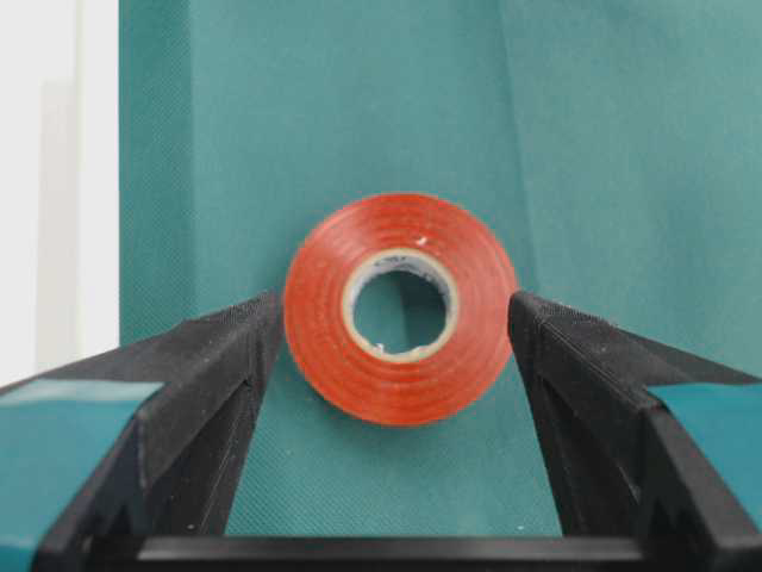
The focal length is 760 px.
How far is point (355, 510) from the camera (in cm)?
23.5
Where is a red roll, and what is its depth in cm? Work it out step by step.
Location: (422, 235)
Endpoints: (400, 194), (400, 424)
Apparent size = 424 - 194 = 230 px
True size ≈ 7.2 cm
Depth = focal length · true size / apparent size = 760 · 7.2 / 230 = 23.8 cm
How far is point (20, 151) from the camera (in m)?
0.264
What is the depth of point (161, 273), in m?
0.255
